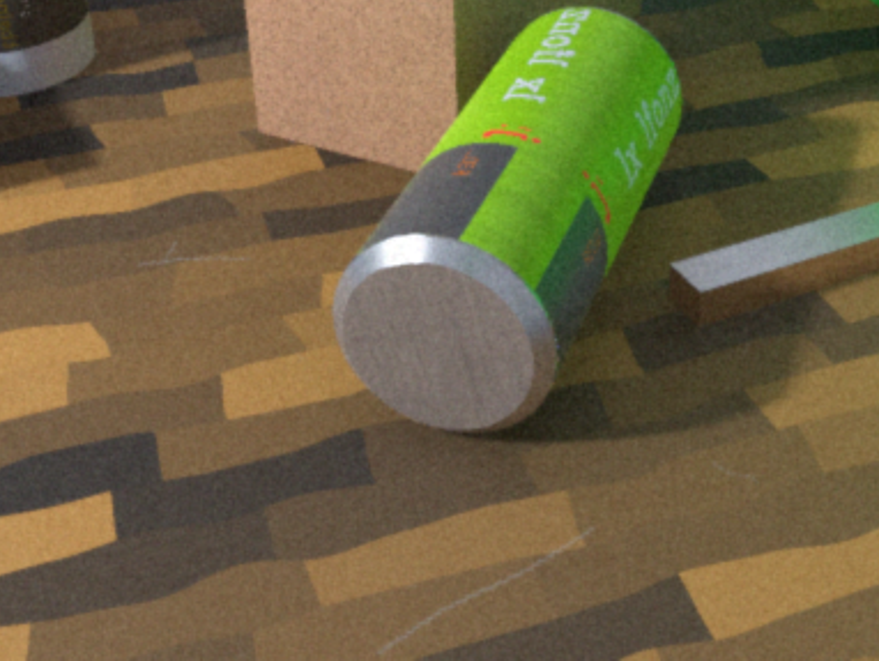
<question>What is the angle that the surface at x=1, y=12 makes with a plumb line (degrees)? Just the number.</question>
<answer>0</answer>
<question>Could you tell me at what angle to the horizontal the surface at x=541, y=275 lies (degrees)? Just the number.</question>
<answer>53</answer>
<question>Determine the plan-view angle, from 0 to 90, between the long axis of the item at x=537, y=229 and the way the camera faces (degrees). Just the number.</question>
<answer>21</answer>
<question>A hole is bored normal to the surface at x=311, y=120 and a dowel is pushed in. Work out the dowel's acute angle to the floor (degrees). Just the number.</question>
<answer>0</answer>
